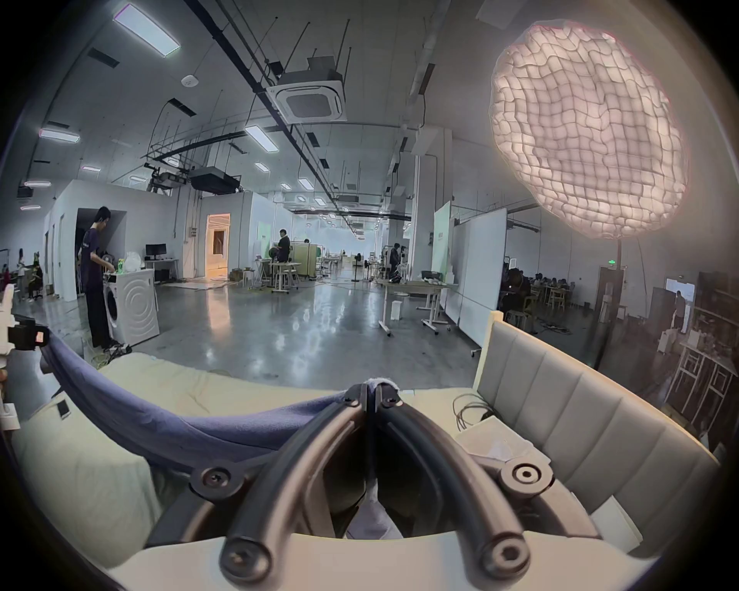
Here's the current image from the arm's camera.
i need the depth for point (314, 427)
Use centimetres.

6.9cm, roughly.

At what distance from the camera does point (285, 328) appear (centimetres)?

The camera is 297.5cm from point (285, 328).

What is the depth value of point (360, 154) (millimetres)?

Somewhere near 6200mm.

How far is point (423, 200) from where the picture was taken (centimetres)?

It's roughly 542.2cm from the lens.

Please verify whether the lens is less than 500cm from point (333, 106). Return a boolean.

true

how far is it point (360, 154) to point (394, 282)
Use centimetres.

About 551.0cm, straight-line.

